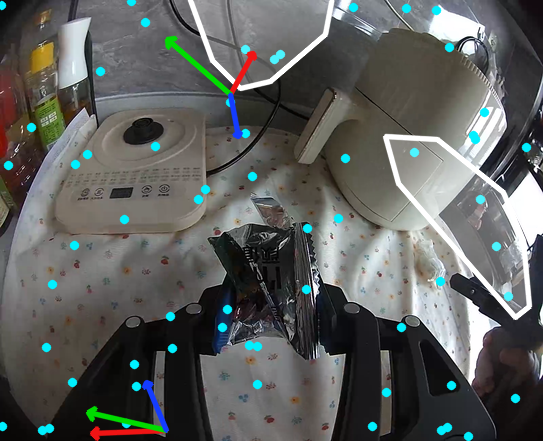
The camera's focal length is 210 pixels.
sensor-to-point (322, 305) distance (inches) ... 3
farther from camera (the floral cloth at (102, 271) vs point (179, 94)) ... point (179, 94)
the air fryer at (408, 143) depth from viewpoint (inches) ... 7
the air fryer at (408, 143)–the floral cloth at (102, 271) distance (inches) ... 13
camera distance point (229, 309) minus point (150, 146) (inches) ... -5
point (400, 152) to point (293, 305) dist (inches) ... 8
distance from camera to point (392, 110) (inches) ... 7
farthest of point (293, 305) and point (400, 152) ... point (400, 152)
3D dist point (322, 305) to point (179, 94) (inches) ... 14
